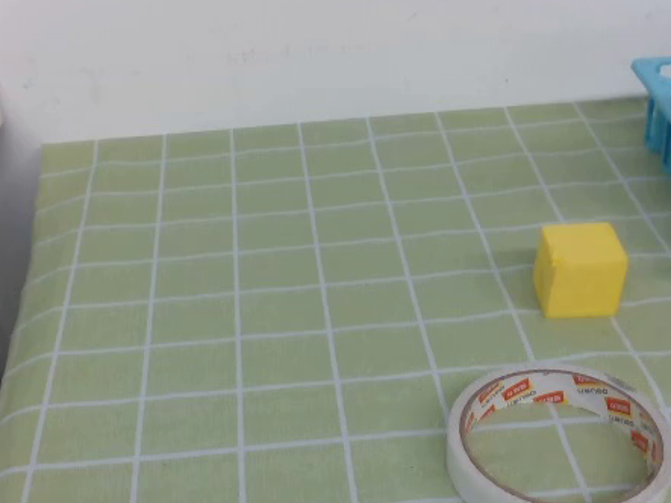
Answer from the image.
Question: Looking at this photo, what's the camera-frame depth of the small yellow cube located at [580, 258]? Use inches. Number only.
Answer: 19.2

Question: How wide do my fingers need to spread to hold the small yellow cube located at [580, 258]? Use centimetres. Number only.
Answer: 4.8

